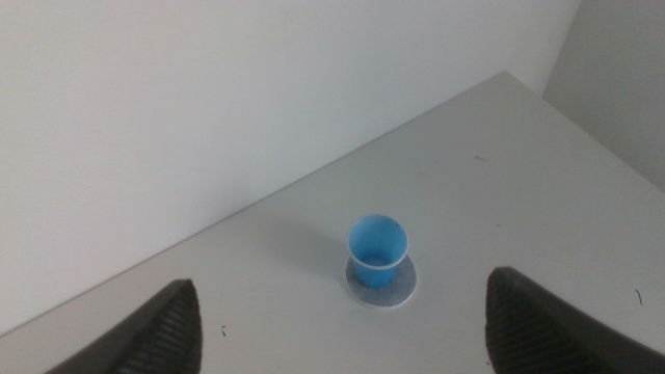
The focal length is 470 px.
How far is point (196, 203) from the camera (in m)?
0.595
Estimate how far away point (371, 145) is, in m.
0.734
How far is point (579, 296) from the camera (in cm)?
57.2
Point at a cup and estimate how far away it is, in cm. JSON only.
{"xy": [377, 240], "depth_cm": 56.7}
